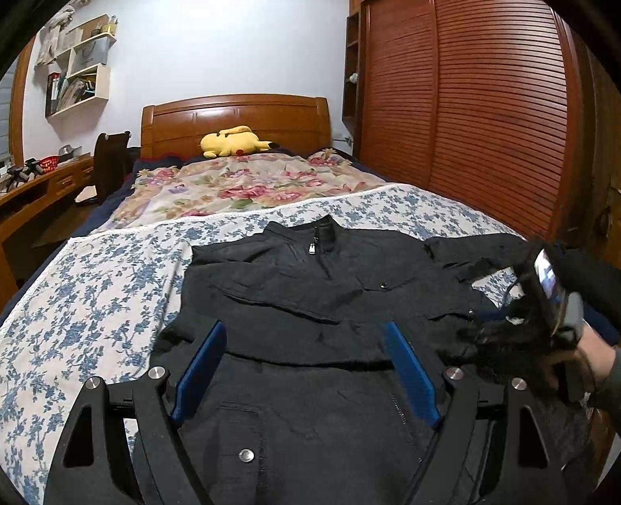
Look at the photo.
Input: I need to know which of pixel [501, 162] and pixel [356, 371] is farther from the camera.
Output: pixel [501, 162]
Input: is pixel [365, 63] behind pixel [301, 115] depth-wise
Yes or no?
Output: no
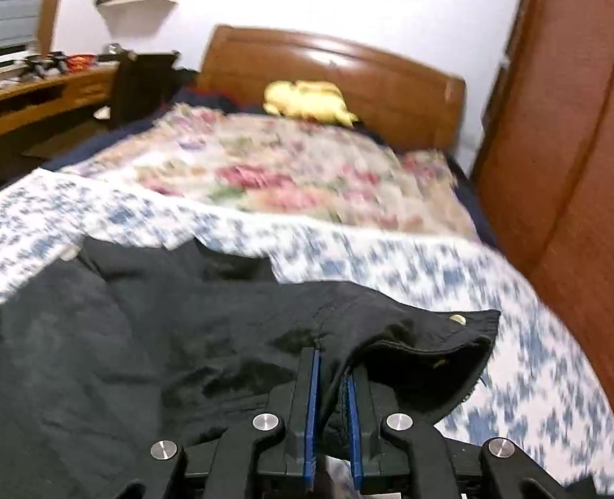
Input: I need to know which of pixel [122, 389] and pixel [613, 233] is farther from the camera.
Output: pixel [613, 233]
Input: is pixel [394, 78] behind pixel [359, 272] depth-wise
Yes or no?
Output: yes
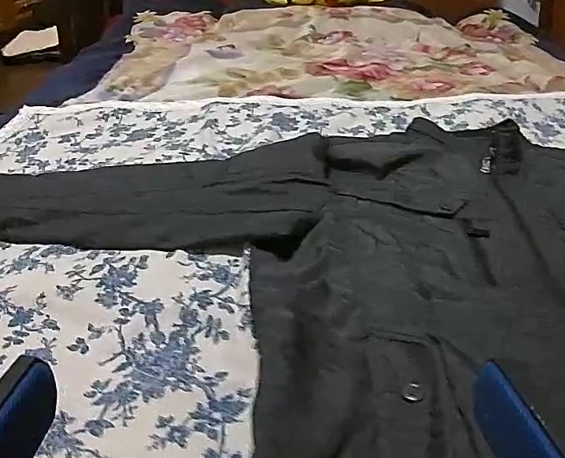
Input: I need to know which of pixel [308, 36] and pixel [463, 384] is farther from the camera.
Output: pixel [308, 36]
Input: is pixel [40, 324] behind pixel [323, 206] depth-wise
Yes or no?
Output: no
